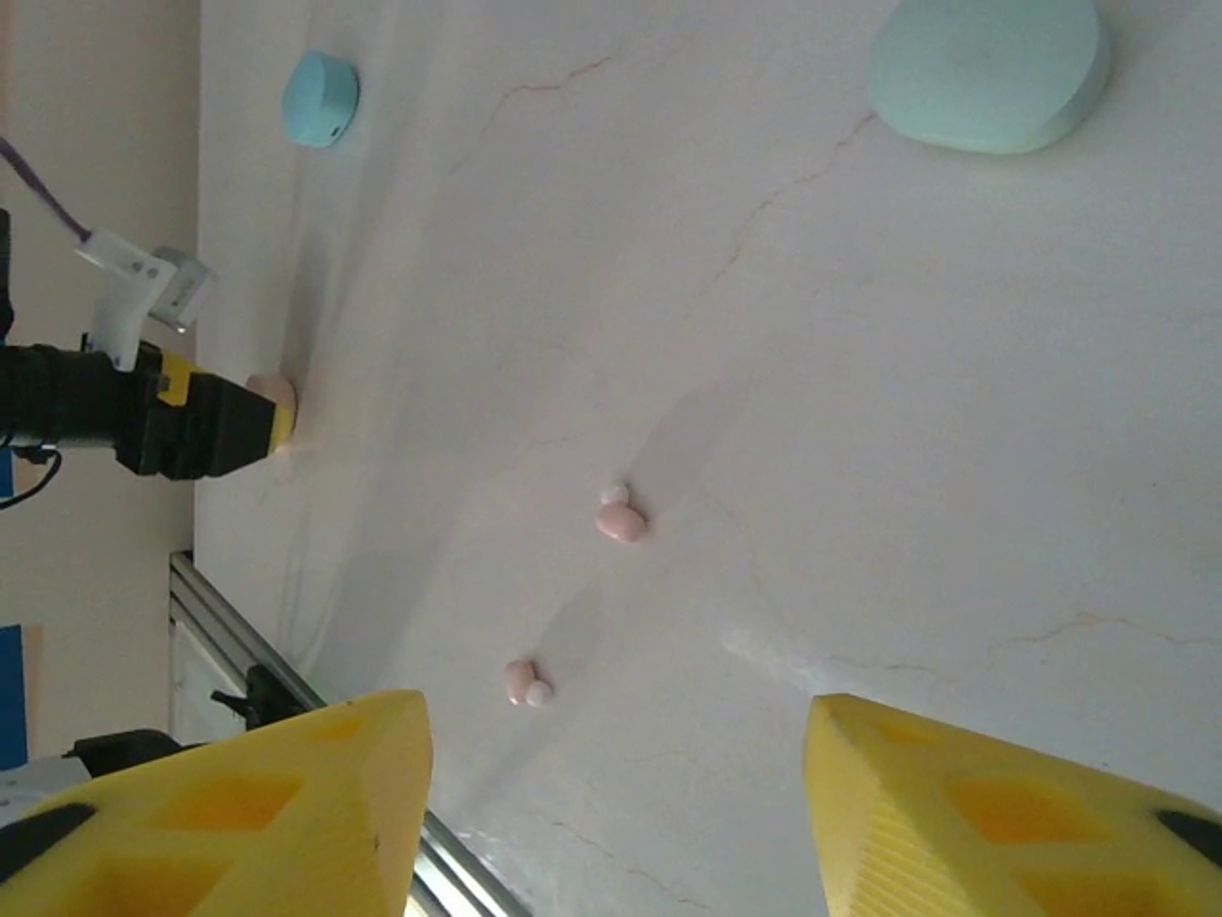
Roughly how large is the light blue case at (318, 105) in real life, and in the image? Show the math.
Real span ≈ 5.6 cm
Opposite edges: (305, 147), (335, 56)
Span in the image = √((335 - 305)² + (147 - 56)²) = 96 px
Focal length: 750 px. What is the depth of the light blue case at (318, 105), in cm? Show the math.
Distance from the camera = focal length · real span / span in the image = 750 · 5.6 / 96 = 43.8 cm
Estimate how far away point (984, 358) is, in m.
0.221
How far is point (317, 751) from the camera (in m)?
0.073
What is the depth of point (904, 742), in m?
0.076
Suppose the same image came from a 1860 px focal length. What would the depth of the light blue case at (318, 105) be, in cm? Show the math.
Distance from the camera = focal length · real span / span in the image = 1860 · 5.6 / 96 = 108.5 cm
